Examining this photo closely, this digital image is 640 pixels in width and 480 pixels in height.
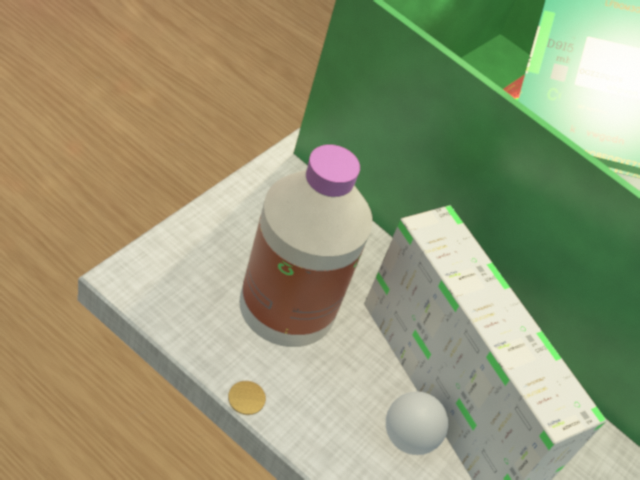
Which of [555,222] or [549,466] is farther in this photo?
[555,222]

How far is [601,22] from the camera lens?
66.7cm

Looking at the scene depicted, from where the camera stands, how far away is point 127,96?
1992 millimetres

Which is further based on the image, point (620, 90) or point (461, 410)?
point (620, 90)

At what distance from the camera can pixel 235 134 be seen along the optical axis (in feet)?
6.529

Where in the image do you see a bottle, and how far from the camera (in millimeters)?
[306, 250], 548 millimeters

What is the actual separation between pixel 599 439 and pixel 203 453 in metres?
0.973

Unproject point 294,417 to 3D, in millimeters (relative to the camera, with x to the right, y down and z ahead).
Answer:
(-16, 114, 591)

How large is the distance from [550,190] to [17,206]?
53.59 inches

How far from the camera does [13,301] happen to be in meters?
1.605

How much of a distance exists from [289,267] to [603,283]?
0.664 ft

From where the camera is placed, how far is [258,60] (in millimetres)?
2165

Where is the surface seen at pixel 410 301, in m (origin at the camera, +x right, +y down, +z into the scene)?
(0.060, 0.040, 0.604)

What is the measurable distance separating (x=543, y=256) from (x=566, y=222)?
0.117 feet

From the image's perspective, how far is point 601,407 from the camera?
0.642 m

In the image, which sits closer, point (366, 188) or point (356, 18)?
point (356, 18)

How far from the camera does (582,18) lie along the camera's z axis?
66.9cm

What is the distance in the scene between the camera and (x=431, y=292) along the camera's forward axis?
0.579 meters

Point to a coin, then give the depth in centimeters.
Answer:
[246,397], 59.1 centimeters
